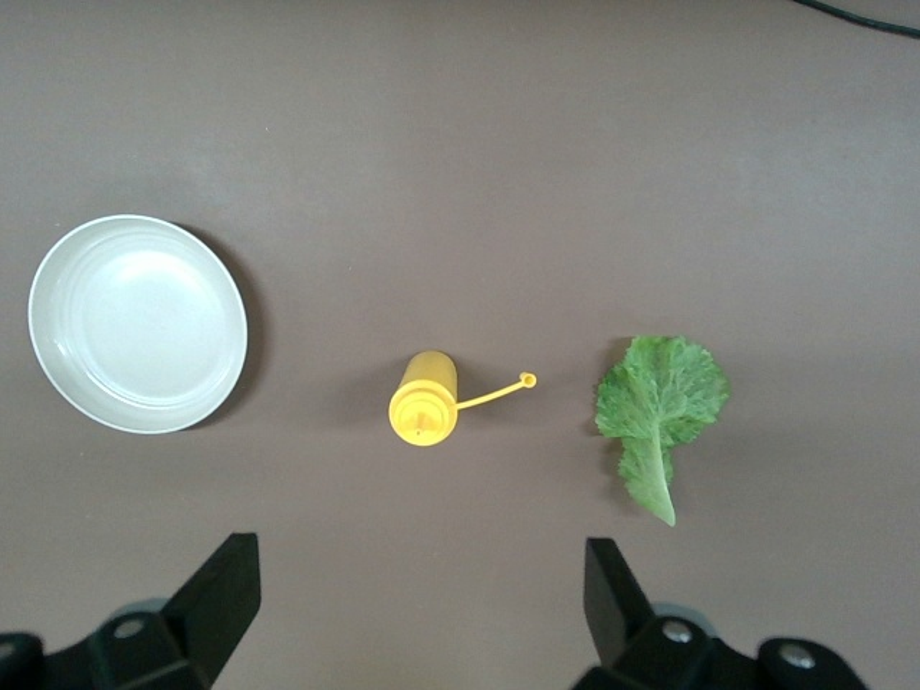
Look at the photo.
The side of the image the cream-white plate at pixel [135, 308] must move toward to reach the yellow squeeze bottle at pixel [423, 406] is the right.
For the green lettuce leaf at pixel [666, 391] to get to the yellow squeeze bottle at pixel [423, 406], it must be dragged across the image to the left.
